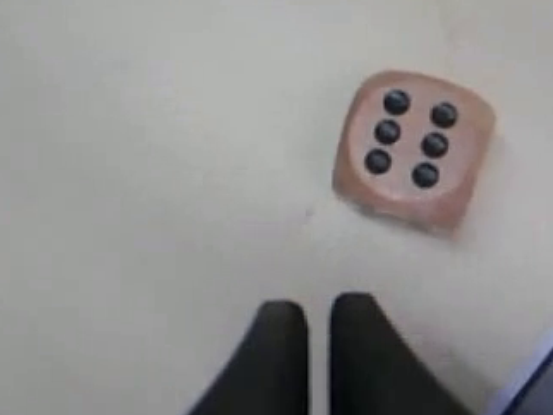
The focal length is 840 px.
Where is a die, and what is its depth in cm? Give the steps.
Location: (416, 132)
Edge pixels: (389, 215), (435, 77)
Apparent size = sqrt((435 - 389)^2 + (215 - 77)^2) = 145 px
Real size: about 3.0 cm
Distance from the camera = focal length * real size / apparent size = 840 * 3.0 / 145 = 17.4 cm
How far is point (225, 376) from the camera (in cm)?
9.2
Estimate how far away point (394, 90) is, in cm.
17.2
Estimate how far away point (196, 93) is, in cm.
21.2
